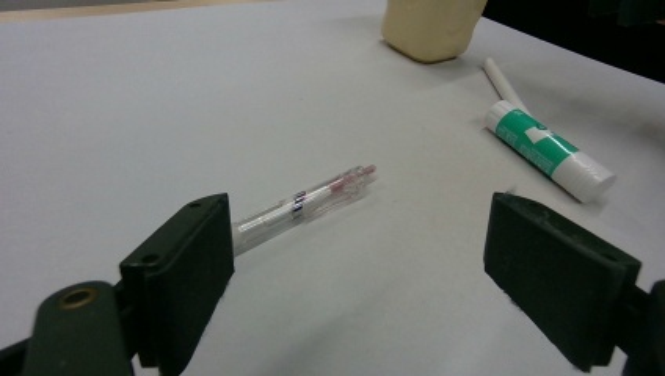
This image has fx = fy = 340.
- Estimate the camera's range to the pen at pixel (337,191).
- Around 206 millimeters.
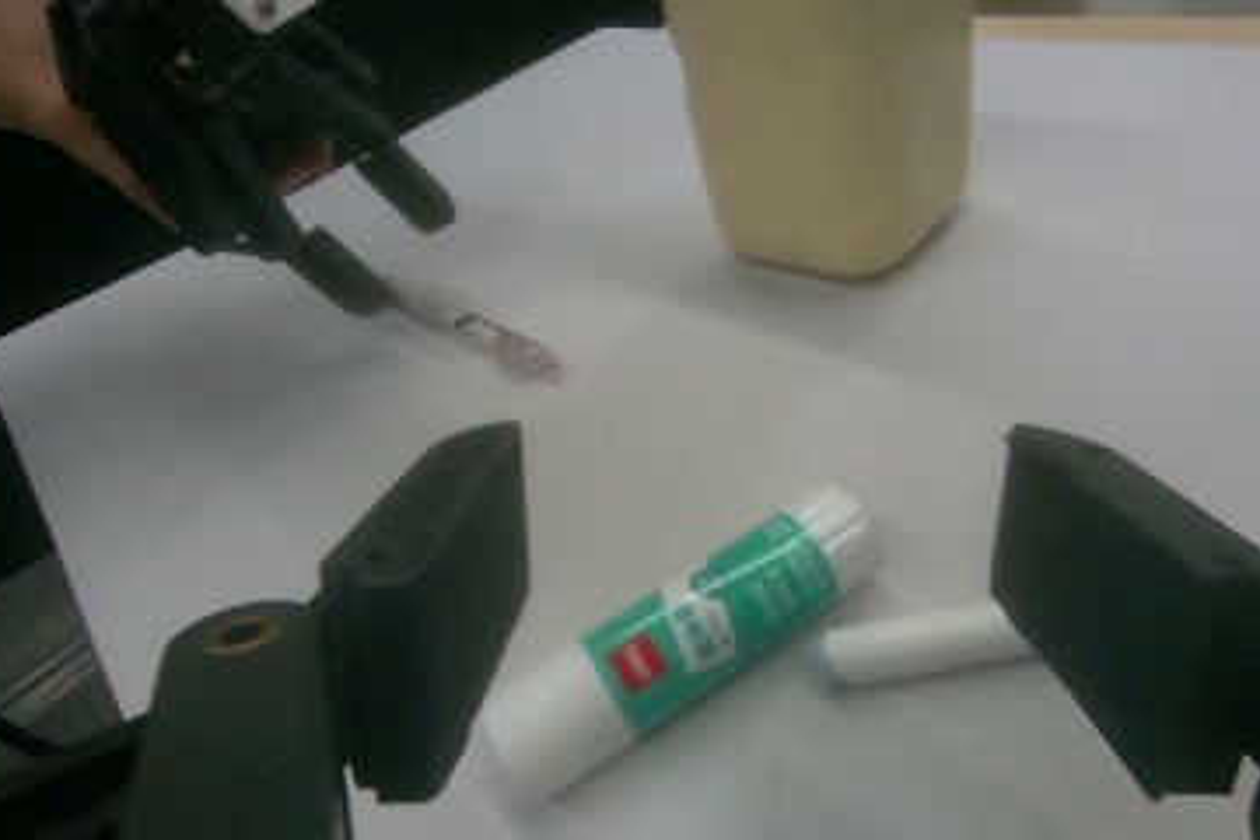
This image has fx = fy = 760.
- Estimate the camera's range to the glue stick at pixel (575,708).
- Around 159 millimeters.
